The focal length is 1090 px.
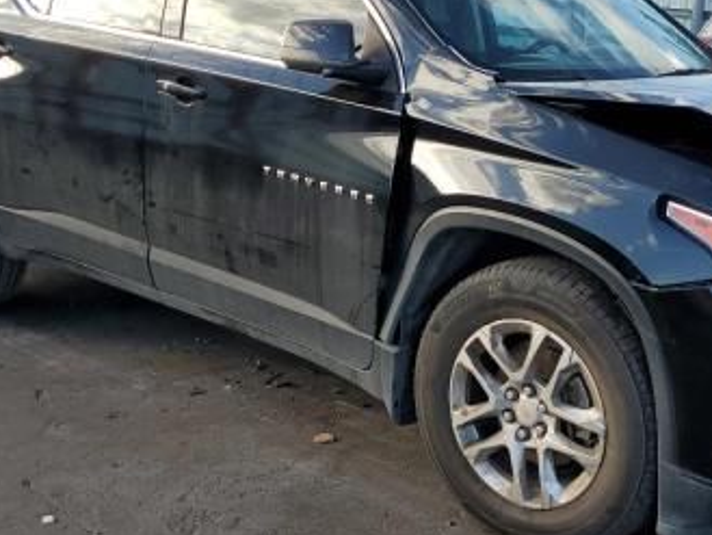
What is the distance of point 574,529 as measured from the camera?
2960mm

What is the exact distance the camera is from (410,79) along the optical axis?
327cm

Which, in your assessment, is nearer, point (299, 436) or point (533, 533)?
point (533, 533)

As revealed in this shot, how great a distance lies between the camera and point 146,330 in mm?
5063

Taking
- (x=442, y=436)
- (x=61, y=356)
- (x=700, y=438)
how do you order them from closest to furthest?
(x=700, y=438) → (x=442, y=436) → (x=61, y=356)

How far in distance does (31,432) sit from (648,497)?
7.20 ft

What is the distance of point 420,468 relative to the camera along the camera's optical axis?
367 cm

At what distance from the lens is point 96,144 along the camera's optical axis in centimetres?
425

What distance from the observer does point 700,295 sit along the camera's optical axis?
2.60m

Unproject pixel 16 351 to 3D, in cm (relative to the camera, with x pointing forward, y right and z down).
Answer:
(477, -141, 35)

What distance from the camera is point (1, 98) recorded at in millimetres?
4625

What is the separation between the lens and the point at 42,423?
13.2 feet

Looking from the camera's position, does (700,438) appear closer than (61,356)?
Yes

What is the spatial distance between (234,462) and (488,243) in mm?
1207

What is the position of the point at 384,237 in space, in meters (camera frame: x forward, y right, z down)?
(3.31, 0.09, -0.09)

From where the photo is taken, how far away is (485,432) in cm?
319

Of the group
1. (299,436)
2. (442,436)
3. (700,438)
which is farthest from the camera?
(299,436)

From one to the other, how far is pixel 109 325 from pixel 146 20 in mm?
1592

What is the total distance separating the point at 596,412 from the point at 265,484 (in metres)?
1.20

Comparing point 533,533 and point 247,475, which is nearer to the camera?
point 533,533

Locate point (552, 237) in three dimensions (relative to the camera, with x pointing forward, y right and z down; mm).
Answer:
(2861, 521, -80)

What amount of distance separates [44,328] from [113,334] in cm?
33

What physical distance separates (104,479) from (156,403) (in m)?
0.65
